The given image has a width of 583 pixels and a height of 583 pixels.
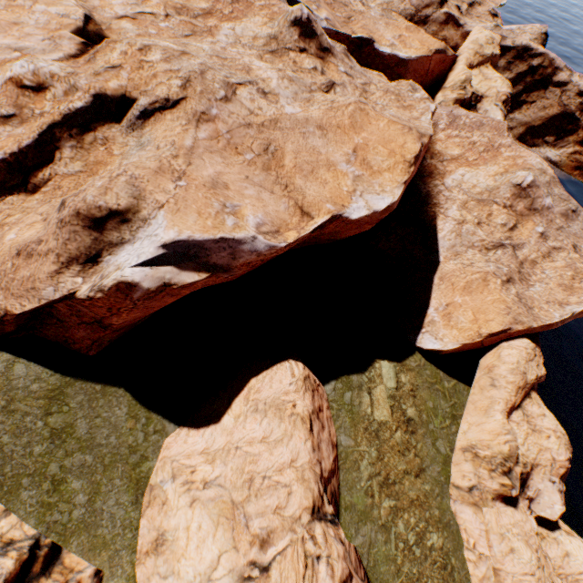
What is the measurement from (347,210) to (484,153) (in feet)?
84.1

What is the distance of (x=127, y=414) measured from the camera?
1398 cm

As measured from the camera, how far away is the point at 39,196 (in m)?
15.5

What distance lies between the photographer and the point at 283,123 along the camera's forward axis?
20.5m

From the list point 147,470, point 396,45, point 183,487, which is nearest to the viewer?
point 183,487

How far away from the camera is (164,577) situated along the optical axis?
1100 cm

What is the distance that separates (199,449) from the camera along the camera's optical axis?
13797mm

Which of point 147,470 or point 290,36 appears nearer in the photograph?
point 147,470

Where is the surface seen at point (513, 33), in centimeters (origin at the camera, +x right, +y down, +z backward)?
(3688, -4294, -4847)

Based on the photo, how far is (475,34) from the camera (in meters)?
44.1

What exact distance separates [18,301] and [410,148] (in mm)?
23815

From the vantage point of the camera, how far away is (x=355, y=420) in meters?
18.9

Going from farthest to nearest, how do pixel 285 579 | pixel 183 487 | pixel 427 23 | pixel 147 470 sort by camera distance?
pixel 427 23, pixel 147 470, pixel 183 487, pixel 285 579

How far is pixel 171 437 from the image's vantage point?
46.7 feet

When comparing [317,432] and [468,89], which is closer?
[317,432]

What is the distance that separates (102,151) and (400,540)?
2780 centimetres

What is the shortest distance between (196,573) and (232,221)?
14.4m

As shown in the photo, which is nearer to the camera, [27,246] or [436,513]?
[27,246]

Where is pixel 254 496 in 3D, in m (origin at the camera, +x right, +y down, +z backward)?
(-1.59, 8.81, -12.55)

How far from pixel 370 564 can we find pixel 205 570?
30.1ft

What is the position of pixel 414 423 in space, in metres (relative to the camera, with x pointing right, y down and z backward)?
(8.78, 9.36, -20.73)

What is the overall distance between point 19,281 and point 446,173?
123ft

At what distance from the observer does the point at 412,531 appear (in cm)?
1688
